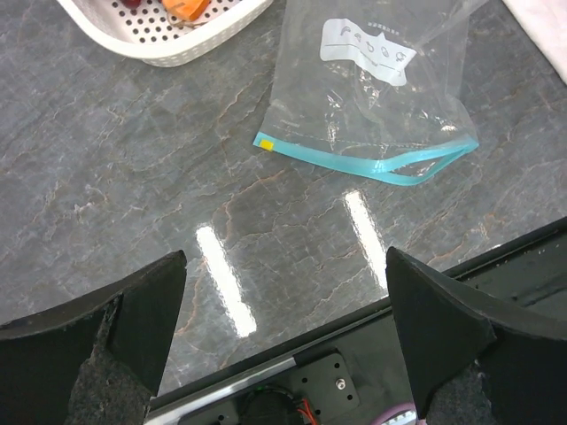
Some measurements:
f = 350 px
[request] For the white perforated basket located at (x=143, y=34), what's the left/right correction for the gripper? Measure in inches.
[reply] Estimate: 6.2 in to the left.
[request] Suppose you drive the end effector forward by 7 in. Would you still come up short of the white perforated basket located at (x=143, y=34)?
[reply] Yes.
